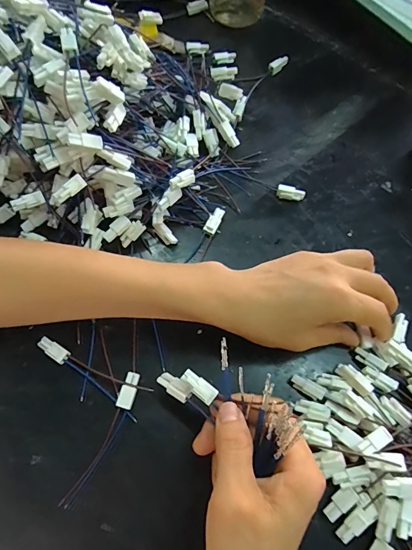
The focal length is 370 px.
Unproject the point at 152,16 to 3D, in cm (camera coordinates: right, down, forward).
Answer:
(-5.9, -28.1, 40.1)

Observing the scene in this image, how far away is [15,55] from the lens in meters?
0.260

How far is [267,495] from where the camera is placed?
193 mm

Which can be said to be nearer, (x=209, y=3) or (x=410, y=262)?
(x=410, y=262)

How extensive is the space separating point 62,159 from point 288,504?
26.7 cm

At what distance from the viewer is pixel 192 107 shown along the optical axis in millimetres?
352

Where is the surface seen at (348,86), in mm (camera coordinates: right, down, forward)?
(160, -212, 414)

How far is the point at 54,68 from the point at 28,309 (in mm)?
169

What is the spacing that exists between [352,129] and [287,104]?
0.075 meters

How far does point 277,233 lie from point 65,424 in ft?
0.760

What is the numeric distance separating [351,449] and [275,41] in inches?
17.27

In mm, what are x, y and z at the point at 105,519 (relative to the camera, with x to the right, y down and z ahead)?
(-66, 161, 242)

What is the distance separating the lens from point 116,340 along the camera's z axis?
0.949 ft

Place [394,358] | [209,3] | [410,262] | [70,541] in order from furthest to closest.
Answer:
[209,3]
[410,262]
[394,358]
[70,541]

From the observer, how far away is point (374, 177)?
36.5cm

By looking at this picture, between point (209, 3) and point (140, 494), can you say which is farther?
point (209, 3)

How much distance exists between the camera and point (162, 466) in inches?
10.08

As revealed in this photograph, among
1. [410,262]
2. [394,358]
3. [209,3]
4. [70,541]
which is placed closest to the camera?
[70,541]

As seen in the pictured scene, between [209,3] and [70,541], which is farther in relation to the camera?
[209,3]

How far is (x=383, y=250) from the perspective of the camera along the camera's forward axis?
1.089ft

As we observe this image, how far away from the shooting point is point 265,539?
18.0cm

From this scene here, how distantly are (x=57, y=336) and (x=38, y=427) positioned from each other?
0.066m

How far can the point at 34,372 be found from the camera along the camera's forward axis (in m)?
0.279
